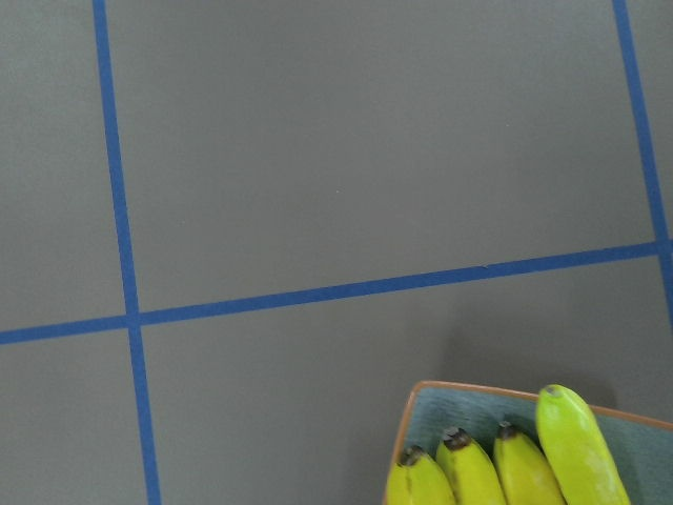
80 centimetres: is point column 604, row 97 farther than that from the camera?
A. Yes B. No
B.
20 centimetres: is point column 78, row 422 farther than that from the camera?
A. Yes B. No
A.
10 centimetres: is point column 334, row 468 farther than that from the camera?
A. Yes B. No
A.
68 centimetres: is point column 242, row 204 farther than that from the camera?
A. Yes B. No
B.
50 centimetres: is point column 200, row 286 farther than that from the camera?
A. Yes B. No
B.
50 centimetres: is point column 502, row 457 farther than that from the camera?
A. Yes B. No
B.
